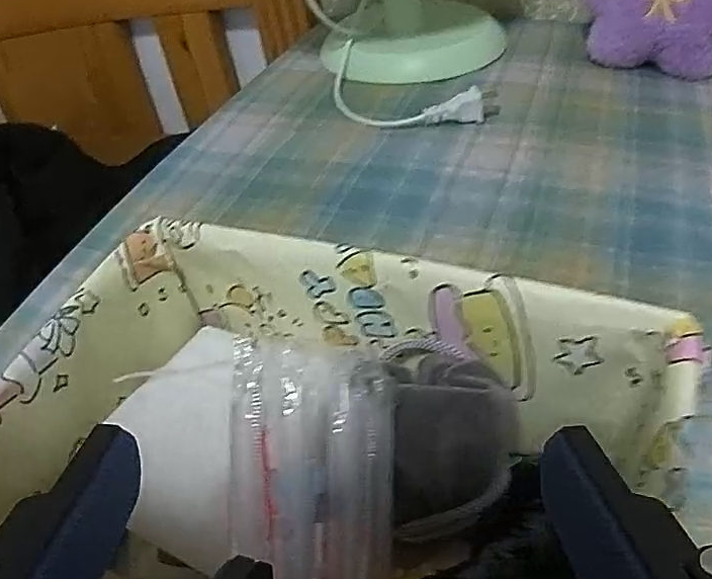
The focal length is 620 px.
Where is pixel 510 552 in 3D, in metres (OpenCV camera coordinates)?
(0.040, 0.068, 0.147)

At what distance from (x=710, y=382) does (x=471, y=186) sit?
7.58 inches

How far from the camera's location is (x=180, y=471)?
0.556 ft

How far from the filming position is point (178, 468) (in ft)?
0.558

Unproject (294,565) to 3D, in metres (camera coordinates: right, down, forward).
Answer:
(-0.015, 0.068, 0.143)

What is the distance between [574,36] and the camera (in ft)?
1.762

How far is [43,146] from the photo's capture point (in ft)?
2.528

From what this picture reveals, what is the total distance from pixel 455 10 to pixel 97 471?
570 millimetres

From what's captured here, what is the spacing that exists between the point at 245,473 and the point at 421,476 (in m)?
0.050

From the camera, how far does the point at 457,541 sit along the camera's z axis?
171mm

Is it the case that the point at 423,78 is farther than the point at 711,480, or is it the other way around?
the point at 423,78

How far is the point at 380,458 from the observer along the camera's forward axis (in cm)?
15.9

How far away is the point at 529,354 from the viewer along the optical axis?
0.607ft

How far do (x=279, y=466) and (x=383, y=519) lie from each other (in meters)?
0.031

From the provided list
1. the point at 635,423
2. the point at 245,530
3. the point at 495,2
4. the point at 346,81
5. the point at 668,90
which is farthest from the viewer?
the point at 495,2

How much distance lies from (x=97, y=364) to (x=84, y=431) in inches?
0.97

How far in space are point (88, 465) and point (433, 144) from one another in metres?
0.369

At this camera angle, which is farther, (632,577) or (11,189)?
(11,189)

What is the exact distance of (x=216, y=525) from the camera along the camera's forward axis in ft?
0.526

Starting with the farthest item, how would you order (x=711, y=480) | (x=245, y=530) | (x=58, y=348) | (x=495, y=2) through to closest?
(x=495, y=2) > (x=711, y=480) > (x=58, y=348) > (x=245, y=530)

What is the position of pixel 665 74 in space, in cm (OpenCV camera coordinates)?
(26.9, -18.3, 46.8)

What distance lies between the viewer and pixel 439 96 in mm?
478

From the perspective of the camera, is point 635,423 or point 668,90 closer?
point 635,423
